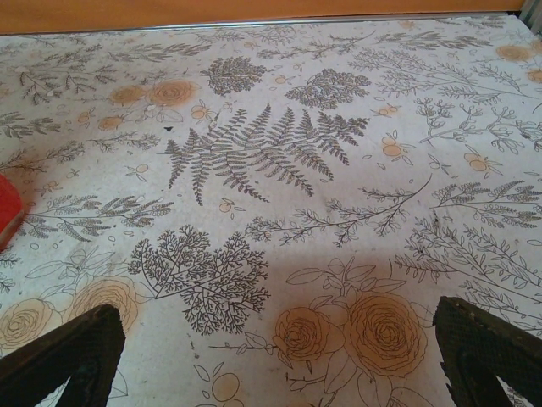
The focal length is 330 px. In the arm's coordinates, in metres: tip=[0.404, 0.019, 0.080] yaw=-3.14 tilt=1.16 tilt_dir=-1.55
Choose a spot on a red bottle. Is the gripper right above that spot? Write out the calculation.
Red bottle: pixel (8, 210)
Going straight down, the gripper lands at: (285, 375)
Error right in the image ≈ -0.167 m
Error up in the image ≈ 0.088 m
Image right, in the arm's axes = (cos(yaw), sin(yaw)) = (cos(-3.14), sin(-3.14)) = (-1.000, -0.002)
Image up, in the arm's axes = (-sin(yaw), cos(yaw)) = (0.002, -1.000)
Move = error right × image right + error up × image up = -0.167 × (-1.000, -0.002) + 0.088 × (0.002, -1.000) = (0.167, -0.088) m
Target = tip + move = (0.404, 0.019) + (0.167, -0.088) = (0.571, -0.069) m
Distance to move = √(0.167² + (-0.088)²) = 0.189 m
Lined up (within 0.02 m)? 0.189 ≥ 0.02, so no
